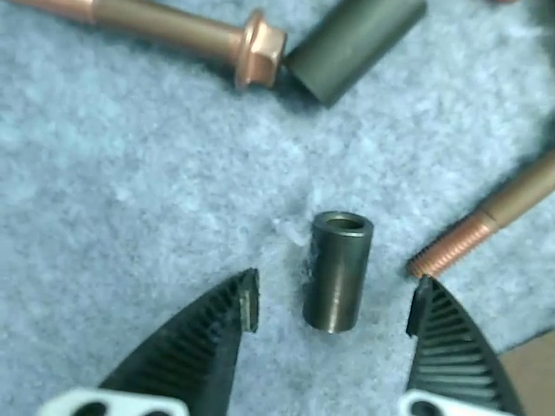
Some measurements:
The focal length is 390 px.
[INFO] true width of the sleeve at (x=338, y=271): 0.017 meters.
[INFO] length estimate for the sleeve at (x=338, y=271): 0.037 meters.
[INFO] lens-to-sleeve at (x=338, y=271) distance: 0.112 meters.
